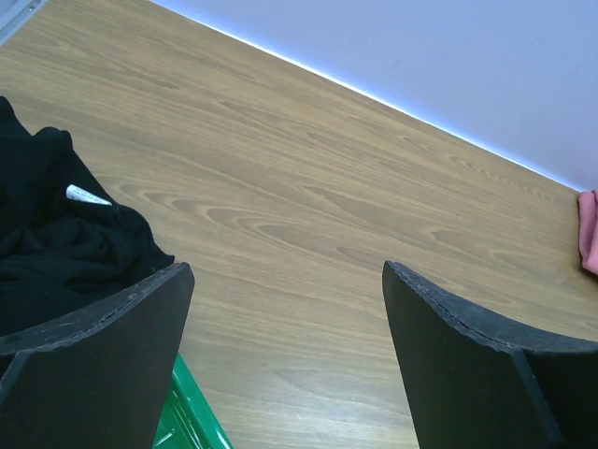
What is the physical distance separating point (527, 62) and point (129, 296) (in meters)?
0.638

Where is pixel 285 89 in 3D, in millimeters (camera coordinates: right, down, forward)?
(-23, -204, 530)

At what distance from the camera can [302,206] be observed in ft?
1.424

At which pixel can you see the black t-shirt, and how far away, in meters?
(56,235), 0.226 meters

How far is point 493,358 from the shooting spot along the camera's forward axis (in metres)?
0.067

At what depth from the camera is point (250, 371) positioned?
320 mm

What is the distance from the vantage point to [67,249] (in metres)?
0.216

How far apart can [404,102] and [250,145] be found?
310 mm

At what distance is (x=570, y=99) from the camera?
58.1 centimetres

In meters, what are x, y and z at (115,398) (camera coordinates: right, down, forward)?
(-0.047, 0.042, 0.091)

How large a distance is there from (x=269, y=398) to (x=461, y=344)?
270mm

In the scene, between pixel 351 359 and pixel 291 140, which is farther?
pixel 291 140

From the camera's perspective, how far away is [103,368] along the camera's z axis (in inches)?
3.34

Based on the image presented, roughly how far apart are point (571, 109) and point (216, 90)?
1.865 ft

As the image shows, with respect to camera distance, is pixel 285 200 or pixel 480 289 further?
pixel 480 289

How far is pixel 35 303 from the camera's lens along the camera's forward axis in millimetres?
169

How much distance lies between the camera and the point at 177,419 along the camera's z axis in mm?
273

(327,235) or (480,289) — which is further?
(480,289)
